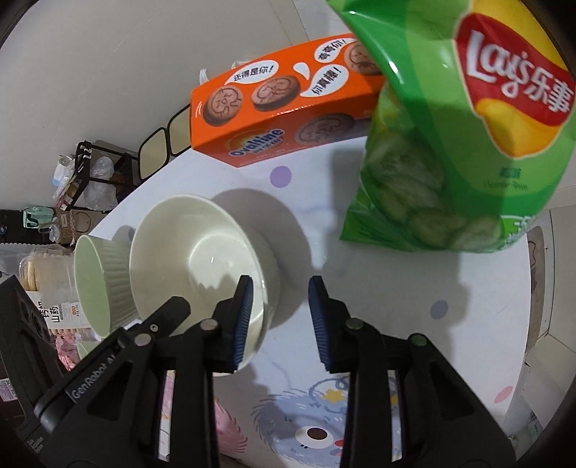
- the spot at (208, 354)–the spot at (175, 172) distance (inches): 7.1
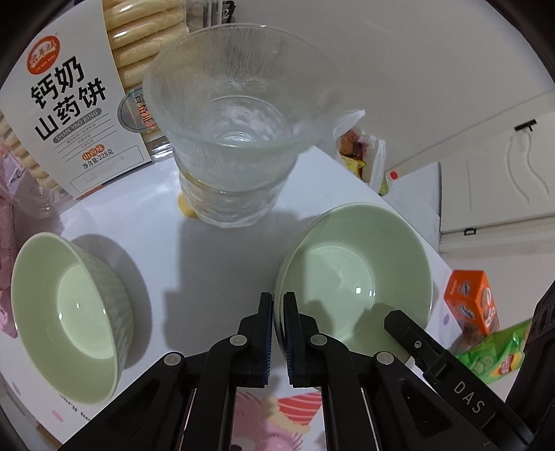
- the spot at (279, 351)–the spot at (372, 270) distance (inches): 3.9
